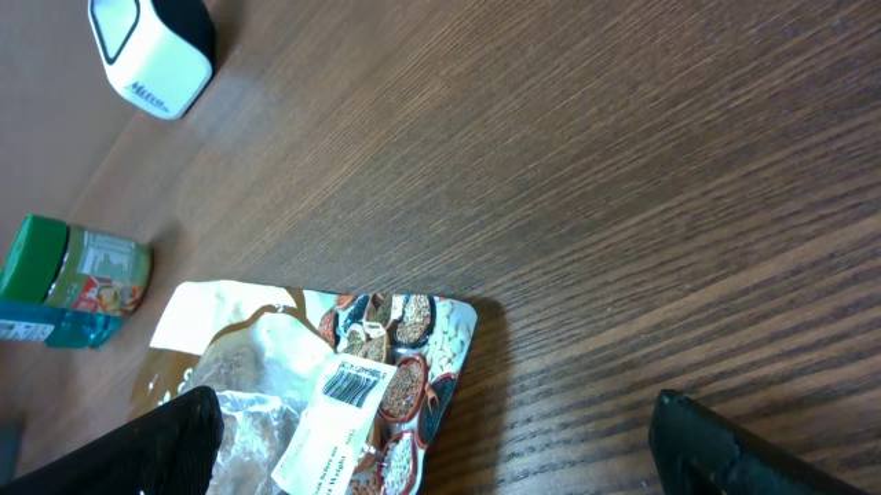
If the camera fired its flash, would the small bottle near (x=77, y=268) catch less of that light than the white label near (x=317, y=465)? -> Yes.
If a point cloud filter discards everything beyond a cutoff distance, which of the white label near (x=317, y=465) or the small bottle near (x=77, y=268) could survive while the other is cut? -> The white label.
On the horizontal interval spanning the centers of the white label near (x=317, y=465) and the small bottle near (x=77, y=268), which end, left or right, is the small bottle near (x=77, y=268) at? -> Left.
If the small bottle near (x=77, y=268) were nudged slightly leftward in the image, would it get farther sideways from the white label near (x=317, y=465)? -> Yes.
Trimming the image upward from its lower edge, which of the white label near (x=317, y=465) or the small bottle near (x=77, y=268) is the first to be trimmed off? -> The white label.
